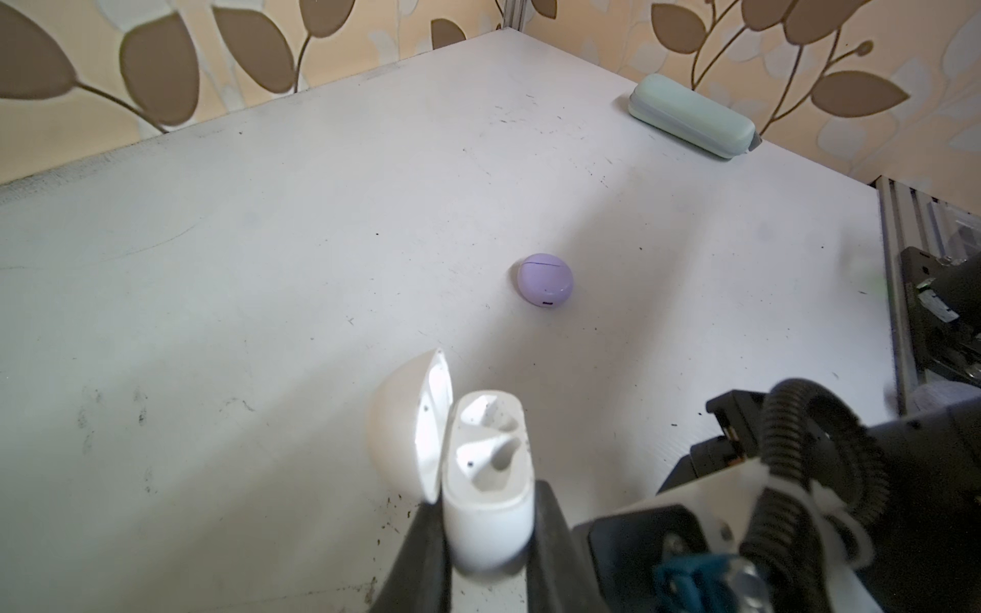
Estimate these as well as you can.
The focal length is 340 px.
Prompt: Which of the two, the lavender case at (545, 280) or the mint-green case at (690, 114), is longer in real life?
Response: mint-green case

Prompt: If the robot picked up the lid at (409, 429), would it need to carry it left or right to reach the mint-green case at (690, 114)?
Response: right

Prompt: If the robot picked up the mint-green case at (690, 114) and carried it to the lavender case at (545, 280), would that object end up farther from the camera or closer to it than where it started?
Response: closer

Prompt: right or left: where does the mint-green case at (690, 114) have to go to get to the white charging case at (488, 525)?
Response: left

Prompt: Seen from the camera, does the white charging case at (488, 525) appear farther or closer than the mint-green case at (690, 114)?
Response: closer

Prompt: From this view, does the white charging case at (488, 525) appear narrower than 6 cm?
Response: yes

